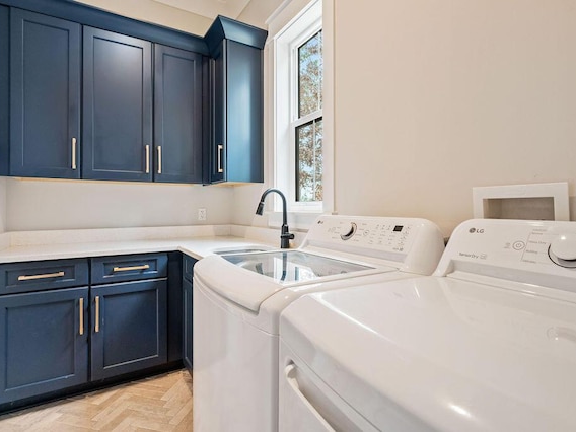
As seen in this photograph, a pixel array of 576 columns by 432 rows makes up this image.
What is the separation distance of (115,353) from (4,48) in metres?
1.98

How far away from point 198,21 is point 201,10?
3.8 inches

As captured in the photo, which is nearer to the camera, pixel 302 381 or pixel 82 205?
pixel 302 381

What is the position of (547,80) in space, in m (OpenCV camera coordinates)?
(0.71, -0.37, 0.86)

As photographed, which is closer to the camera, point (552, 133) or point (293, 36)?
point (552, 133)

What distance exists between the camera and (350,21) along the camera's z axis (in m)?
1.53

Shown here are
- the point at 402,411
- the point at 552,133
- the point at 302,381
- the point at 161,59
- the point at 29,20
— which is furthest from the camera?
the point at 161,59

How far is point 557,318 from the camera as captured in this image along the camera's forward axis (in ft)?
1.80

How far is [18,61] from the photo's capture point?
190 cm

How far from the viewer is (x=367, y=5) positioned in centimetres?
144

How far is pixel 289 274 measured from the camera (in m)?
0.90

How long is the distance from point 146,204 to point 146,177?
374mm

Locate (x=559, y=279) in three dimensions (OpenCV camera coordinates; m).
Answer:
(0.57, 0.13, 0.67)

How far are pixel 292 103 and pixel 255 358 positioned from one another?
198 cm

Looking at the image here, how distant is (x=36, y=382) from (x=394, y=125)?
91.0 inches

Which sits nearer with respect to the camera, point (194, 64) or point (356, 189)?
point (356, 189)

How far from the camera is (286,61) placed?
232 cm

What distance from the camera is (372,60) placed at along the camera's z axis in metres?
1.41

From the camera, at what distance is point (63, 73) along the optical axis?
202 cm

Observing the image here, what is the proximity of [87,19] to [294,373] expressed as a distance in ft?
8.44

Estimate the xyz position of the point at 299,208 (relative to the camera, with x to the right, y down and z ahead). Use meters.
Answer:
(0.08, -0.05, 2.20)

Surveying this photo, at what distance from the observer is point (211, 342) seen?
953mm

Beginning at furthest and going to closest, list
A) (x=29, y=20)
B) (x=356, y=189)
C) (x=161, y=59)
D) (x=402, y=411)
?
(x=161, y=59) → (x=29, y=20) → (x=356, y=189) → (x=402, y=411)
